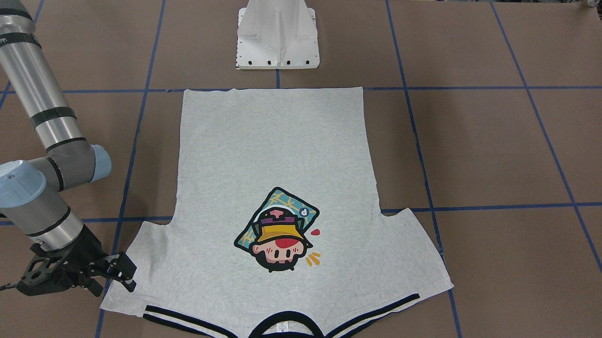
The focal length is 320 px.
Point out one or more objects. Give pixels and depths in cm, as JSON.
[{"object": "grey cartoon print t-shirt", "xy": [277, 226], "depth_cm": 81.4}]
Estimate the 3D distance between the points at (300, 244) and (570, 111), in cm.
94.6
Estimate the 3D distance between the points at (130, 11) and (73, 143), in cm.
68.0
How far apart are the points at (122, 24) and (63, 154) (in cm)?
64.2
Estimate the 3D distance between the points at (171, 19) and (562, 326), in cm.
141.0
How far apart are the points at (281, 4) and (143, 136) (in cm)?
53.4
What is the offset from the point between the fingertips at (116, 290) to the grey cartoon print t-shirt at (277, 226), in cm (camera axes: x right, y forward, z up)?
33.6, 12.0, 11.6
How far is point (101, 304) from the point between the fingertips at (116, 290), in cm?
6.8
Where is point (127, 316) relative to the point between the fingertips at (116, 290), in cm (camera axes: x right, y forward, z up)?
1.0, 2.6, -6.6
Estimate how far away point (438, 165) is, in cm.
91.8
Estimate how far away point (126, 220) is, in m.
0.813
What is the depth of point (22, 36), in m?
0.648
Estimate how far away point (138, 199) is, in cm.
83.5
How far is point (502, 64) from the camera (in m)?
1.082
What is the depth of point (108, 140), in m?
0.902
